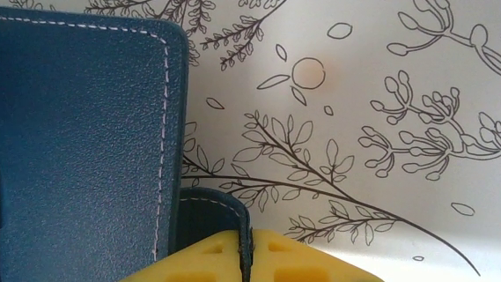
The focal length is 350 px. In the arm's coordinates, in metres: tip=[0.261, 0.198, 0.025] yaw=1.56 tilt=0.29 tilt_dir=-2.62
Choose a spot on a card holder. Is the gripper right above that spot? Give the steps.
Card holder: pixel (81, 152)
Going straight down, the gripper lands at: (251, 222)
Offset right in the picture ≈ -0.040 m
Offset up in the picture ≈ 0.029 m
Picture right, in the arm's axes = (cos(yaw), sin(yaw)) = (cos(1.56), sin(1.56)) = (0.011, 1.000)
Picture up, in the arm's axes = (-sin(yaw), cos(yaw)) = (-1.000, 0.011)
Move = offset right · picture right + offset up · picture up = -0.040 · (0.011, 1.000) + 0.029 · (-1.000, 0.011) = (-0.029, -0.040) m
Target = tip + move = (0.261, 0.198) + (-0.029, -0.040) = (0.232, 0.158) m
Distance to move = √((-0.029)² + (-0.040)²) = 0.049 m
Lined up (within 0.02 m)? 0.049 ≥ 0.02, so no
